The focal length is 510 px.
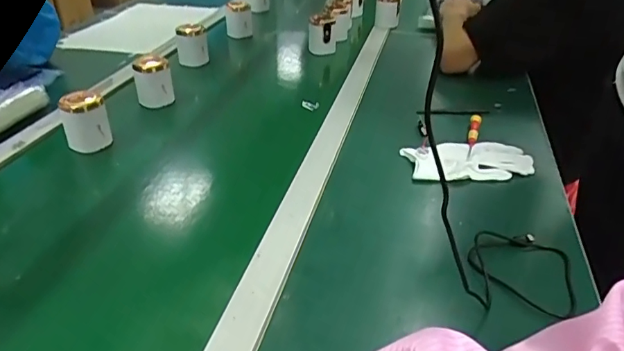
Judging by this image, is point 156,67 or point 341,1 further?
point 341,1

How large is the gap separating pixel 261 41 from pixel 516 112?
727mm

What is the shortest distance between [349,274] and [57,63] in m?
0.885

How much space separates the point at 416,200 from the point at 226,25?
700 millimetres

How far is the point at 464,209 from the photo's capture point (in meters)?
0.594

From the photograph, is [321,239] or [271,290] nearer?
[271,290]

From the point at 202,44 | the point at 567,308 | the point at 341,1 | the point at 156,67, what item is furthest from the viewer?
the point at 341,1

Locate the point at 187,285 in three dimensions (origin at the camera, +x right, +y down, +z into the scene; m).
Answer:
(-0.256, 0.226, 1.039)

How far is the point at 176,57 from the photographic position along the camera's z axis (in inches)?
39.63

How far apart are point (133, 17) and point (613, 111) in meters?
1.076

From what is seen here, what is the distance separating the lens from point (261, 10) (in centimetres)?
132.0

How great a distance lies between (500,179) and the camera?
66.3 centimetres

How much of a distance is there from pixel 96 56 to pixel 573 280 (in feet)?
3.246

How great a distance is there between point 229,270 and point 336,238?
531 mm

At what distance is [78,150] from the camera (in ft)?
2.381

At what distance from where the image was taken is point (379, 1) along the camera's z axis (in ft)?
3.784

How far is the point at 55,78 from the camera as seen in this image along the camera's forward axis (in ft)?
3.094

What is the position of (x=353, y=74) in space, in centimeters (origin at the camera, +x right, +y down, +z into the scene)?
(7.7, -18.9, 94.7)

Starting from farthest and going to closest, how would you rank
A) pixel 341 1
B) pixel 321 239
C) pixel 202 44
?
1. pixel 341 1
2. pixel 202 44
3. pixel 321 239

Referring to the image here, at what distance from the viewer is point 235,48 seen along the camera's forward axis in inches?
46.04

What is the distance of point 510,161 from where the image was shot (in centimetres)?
68.8

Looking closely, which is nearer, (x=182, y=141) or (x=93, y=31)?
(x=182, y=141)

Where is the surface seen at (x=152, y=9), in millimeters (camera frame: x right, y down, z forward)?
(-406, -422, 1284)
